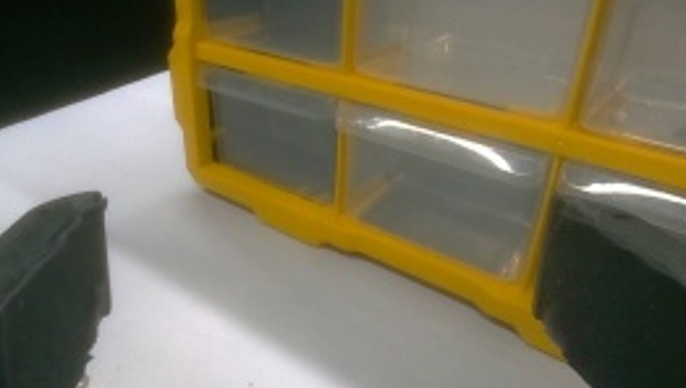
Query: What's the 3D distance the spot at pixel (676, 352) to the spot at pixel (14, 150) (centimetres)? No need to be exact.
Result: 53
Query: What's the 3D distance the spot at pixel (346, 329) to the organiser at (501, 38) (centimetres)? No need to be exact.
Result: 17
Query: What's the 3D distance the spot at pixel (53, 179) to the spot at pixel (265, 305) (centimetres)? No need to be exact.
Result: 23
Query: What's the 3D distance the spot at pixel (268, 242) to the spot at pixel (40, 273) (centimetres)? No need to be exact.
Result: 32
Query: Camera-to-organiser at (501, 38) range (centimetres)? No need to be exact.
Result: 28
Query: Depth of the spot at pixel (265, 305) from the viewer (centimetres)? No need to be exact.
Result: 33
Query: How far into the scene is the spot at pixel (40, 273), counting from the camera (centimetres)? No need to be exact.
Result: 7
Query: Give me the depth of the spot at pixel (14, 150). [centimetres] No need to be exact.
Result: 48
